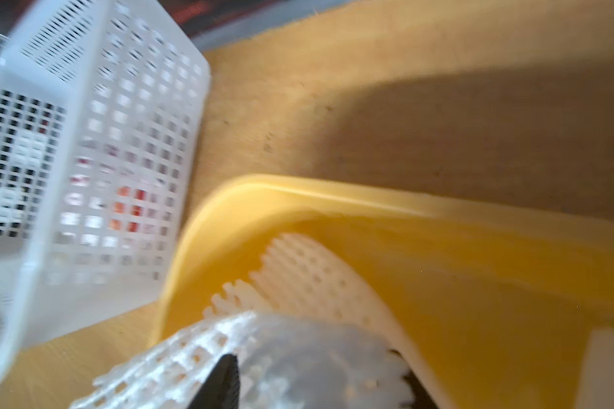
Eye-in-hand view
Compared with the jaws, the yellow tray at (498,284) is further to the right in the image.
Keeping the gripper fixed, to line up with it the white basket at (55,245) would have to be pushed in this view to the right.
